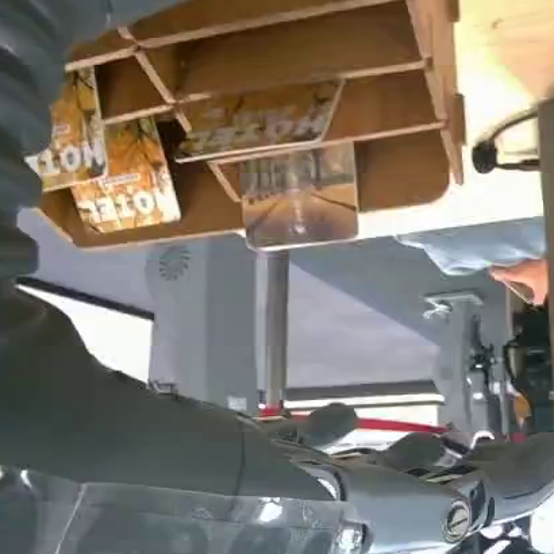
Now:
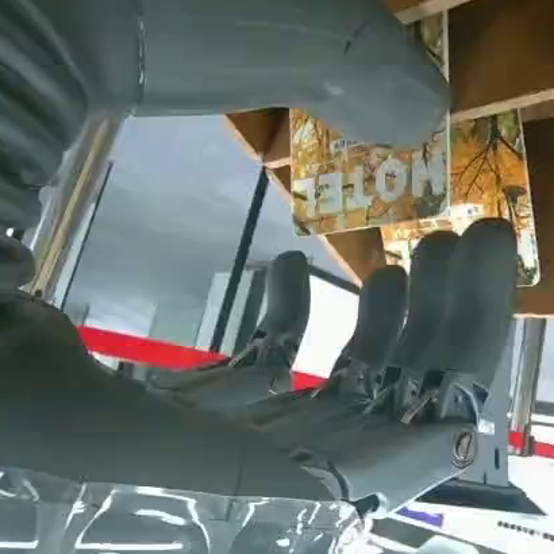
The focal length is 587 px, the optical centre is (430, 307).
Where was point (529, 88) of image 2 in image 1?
[143, 107]
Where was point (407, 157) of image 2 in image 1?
[79, 144]
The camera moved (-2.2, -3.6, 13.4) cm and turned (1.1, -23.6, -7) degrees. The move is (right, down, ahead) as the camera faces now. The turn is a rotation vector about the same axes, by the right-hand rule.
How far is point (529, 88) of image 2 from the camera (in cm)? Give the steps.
Same point in image 1: (143, 107)
Lens distortion: small
Corrected for the turn = (143, 107) rotated by (-1.1, 23.6, 7) degrees = (428, 122)
Shift in x = 428 − 529 = -101 px
Pixels from centre = 428 − 430 = -2 px
Depth = (focal length × move right − pixels from centre × move ahead) ÷ shift = (587 × (-2.2) − (-2) × 13.4) ÷ (-101) = (-1291.4 − (-26.8)) ÷ (-101) = -1264.6 ÷ (-101) = 12.5 cm
